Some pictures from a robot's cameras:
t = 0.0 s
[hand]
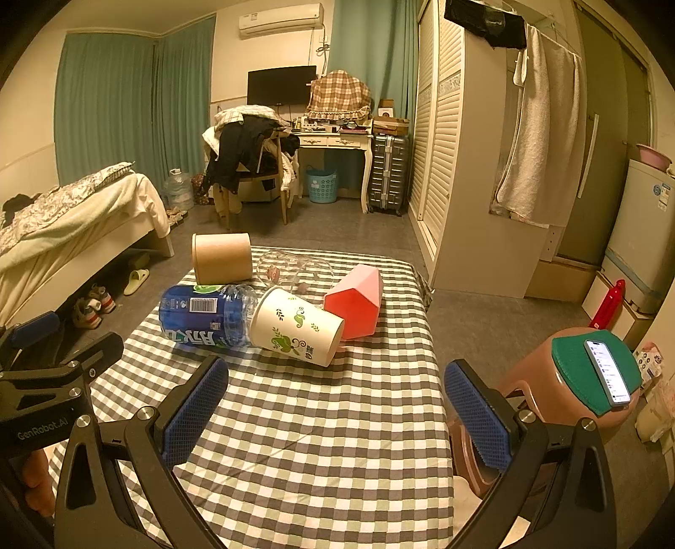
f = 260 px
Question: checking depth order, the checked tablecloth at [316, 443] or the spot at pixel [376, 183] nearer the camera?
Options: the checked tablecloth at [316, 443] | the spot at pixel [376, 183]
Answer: the checked tablecloth at [316, 443]

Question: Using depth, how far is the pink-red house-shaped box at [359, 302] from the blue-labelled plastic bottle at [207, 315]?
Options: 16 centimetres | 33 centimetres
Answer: 16 centimetres

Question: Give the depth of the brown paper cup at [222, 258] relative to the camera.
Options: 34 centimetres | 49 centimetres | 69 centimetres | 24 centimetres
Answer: 34 centimetres

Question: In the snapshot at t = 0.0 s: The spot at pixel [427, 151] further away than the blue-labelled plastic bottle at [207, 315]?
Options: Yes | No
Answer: Yes

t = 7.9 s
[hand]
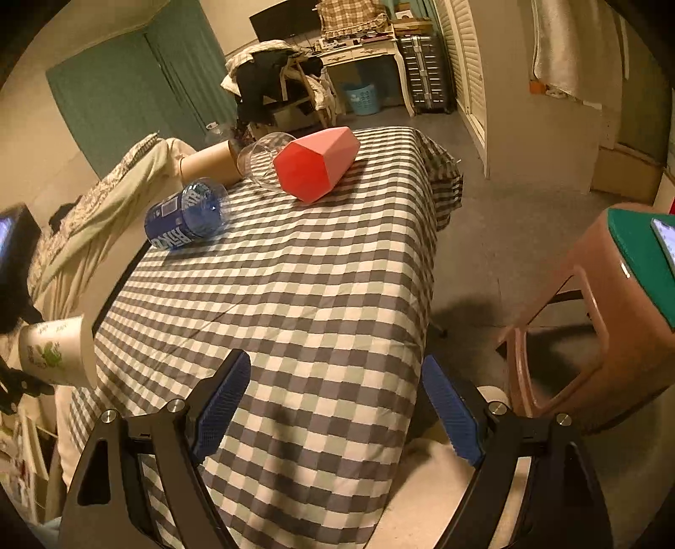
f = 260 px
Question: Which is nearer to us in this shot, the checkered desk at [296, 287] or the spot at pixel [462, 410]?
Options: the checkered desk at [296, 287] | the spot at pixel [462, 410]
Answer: the spot at pixel [462, 410]

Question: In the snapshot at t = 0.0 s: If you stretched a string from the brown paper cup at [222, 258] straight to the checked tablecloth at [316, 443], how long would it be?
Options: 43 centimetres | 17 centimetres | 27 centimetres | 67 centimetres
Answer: 27 centimetres

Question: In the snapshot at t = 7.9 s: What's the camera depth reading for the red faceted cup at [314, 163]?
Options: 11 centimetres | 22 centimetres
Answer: 22 centimetres

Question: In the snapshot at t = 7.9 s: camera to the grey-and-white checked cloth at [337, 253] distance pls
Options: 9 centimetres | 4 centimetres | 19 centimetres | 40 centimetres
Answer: 19 centimetres

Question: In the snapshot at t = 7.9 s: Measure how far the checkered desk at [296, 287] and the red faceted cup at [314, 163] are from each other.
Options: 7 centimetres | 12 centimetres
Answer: 12 centimetres

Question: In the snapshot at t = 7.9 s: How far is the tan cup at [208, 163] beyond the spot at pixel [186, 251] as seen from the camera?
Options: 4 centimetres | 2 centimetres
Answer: 4 centimetres

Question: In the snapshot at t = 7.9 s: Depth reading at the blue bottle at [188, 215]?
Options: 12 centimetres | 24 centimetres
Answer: 24 centimetres

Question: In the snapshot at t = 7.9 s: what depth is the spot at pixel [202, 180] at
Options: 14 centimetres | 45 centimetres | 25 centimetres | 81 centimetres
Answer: 25 centimetres

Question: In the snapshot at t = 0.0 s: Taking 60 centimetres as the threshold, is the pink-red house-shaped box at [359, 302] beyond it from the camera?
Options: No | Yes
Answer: No

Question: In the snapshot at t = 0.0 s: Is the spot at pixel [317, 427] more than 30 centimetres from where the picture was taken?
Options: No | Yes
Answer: No

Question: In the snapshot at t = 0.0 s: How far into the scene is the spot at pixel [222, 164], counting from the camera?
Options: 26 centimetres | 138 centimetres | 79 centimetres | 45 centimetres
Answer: 138 centimetres

